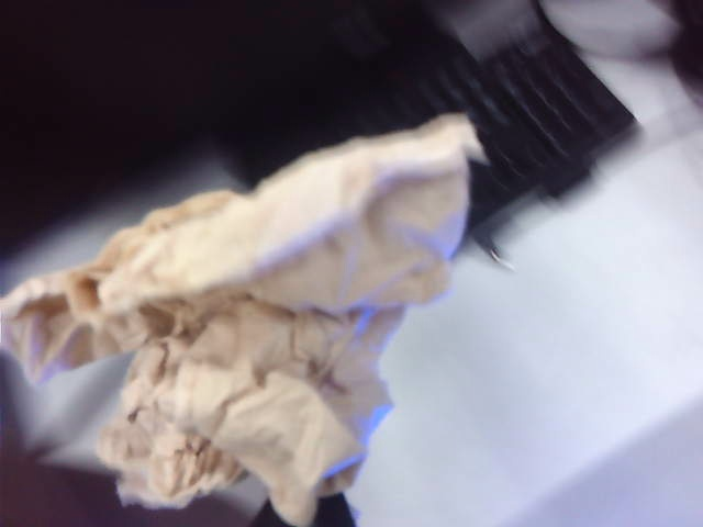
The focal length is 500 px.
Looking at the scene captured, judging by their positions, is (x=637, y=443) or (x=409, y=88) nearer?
(x=637, y=443)

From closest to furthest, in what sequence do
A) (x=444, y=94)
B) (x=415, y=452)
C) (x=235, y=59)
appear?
(x=235, y=59) → (x=415, y=452) → (x=444, y=94)

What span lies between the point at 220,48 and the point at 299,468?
27.9 centimetres

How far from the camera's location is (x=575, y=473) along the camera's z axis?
35.1 cm

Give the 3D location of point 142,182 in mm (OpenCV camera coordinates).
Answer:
(-226, -85, 517)

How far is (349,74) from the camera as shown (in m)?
0.437

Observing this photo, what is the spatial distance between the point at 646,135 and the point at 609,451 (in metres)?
0.267

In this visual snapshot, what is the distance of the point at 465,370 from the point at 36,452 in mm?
370

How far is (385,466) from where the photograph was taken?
375 mm

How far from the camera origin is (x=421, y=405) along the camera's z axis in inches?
15.22

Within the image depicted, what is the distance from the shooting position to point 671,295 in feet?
1.254

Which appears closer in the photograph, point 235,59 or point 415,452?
point 235,59

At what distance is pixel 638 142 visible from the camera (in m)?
0.433

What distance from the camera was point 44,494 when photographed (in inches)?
16.21

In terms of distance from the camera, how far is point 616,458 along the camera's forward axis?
1.148 ft

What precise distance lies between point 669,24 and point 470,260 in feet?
1.006

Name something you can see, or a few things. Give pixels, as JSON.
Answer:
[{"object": "tan ball", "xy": [254, 351]}]

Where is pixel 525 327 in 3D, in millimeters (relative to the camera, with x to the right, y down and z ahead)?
(130, 50, 394)
